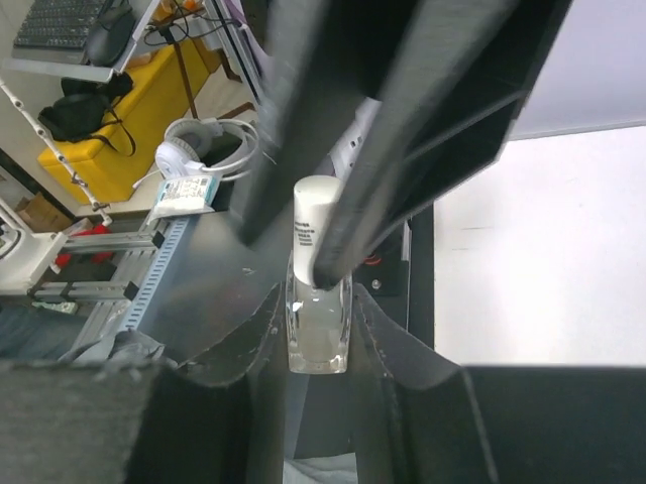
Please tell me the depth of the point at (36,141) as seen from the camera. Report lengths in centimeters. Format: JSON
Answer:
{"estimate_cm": 218.3}
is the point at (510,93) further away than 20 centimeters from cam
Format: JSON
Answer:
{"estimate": false}
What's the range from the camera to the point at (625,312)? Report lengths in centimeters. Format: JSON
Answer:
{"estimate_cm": 48.3}
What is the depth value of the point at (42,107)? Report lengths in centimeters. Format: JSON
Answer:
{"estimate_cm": 214.7}
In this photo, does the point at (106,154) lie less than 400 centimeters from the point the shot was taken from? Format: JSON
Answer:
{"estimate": true}
